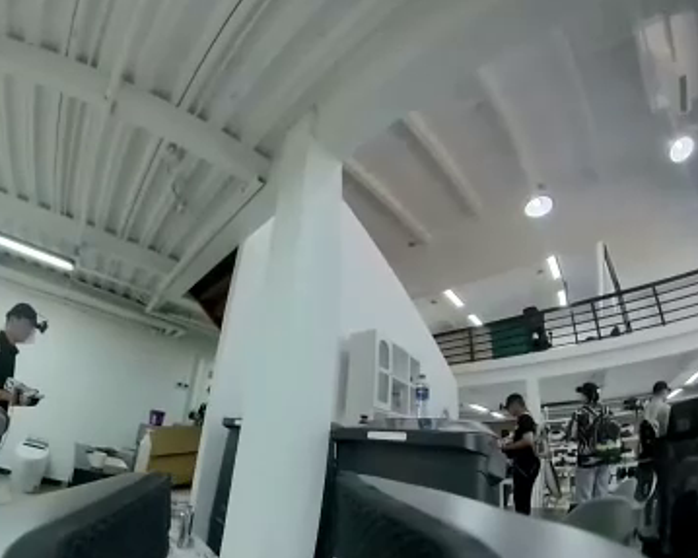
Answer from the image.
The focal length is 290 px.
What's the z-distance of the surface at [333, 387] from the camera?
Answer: Looks like 102.3 cm.
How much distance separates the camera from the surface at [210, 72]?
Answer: Estimated at 133.2 cm.
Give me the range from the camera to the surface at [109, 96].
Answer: I'd say 110.5 cm.
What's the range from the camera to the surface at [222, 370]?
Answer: It's 162.4 cm away.
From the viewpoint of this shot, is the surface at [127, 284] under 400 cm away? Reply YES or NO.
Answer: YES
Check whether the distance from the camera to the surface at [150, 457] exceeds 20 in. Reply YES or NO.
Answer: YES
